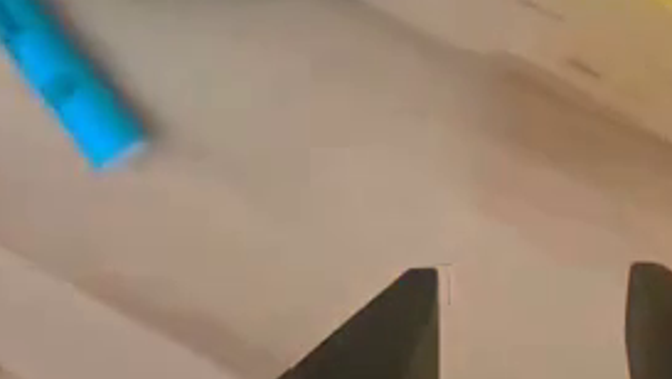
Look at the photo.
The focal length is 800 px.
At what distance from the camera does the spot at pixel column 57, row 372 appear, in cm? Around 32.0 cm.
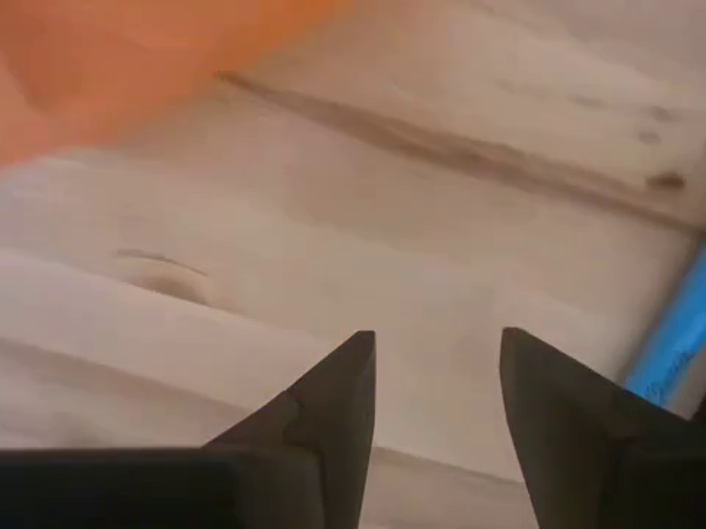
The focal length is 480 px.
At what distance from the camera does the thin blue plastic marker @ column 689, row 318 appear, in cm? Around 17.9 cm.
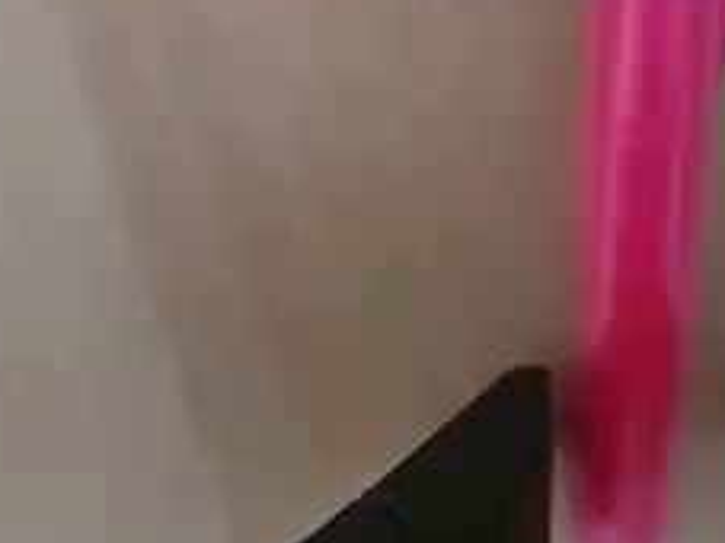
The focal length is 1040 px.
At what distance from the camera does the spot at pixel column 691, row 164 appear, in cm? Around 9.6 cm.
